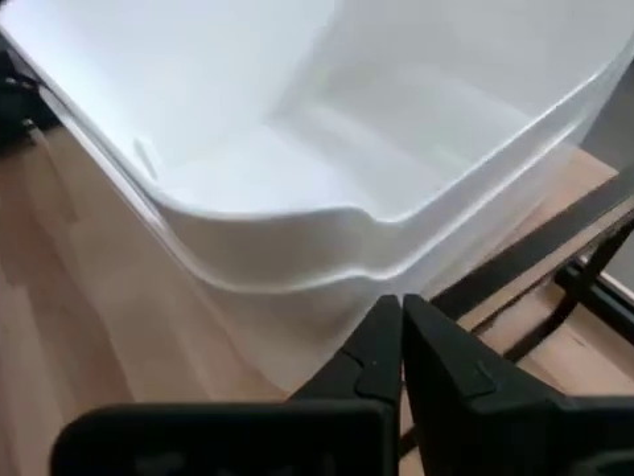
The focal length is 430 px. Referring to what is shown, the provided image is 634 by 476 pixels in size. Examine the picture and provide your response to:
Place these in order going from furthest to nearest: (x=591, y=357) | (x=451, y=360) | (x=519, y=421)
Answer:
(x=591, y=357) > (x=451, y=360) > (x=519, y=421)

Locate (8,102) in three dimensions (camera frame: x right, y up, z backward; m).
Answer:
(-0.346, 0.153, -0.519)

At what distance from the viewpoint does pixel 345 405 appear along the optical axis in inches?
1.41

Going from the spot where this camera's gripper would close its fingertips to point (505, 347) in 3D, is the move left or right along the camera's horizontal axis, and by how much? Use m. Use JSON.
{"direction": "right", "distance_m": 0.120}

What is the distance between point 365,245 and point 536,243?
7.2 cm

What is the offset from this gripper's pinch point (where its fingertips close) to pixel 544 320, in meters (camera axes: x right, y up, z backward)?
(0.158, -0.047, -0.214)

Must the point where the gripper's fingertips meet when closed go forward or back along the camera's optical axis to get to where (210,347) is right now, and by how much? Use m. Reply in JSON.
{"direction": "forward", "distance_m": 0.229}

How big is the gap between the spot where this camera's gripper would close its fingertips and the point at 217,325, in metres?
0.265

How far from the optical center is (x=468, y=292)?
0.142m

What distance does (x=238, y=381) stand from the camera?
31.7cm

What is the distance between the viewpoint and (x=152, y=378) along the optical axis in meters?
0.324

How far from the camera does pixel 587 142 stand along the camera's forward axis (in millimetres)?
1732

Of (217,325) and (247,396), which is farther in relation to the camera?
(217,325)

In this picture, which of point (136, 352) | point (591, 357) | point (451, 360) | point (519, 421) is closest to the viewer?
point (519, 421)

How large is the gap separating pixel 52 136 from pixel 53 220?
14.7cm

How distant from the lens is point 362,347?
74 millimetres

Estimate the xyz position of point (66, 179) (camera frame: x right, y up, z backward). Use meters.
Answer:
(-0.264, 0.062, -0.483)

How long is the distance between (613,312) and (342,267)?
28.9cm

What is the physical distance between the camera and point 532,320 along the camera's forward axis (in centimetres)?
32.2

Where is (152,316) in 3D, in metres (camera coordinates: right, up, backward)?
(-0.131, -0.063, -0.359)

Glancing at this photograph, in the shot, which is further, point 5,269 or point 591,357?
point 5,269

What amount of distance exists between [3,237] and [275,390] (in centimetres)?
31.0

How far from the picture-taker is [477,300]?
142mm

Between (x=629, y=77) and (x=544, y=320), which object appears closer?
(x=544, y=320)

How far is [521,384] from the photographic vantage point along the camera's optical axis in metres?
0.059

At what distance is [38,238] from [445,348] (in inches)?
17.87

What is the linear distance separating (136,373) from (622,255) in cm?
153.4
